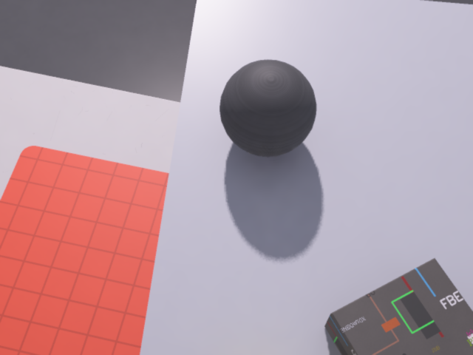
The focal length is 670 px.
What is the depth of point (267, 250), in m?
0.45
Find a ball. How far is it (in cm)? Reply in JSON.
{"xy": [267, 108], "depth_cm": 42.8}
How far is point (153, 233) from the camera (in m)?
0.76
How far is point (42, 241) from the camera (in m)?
0.76
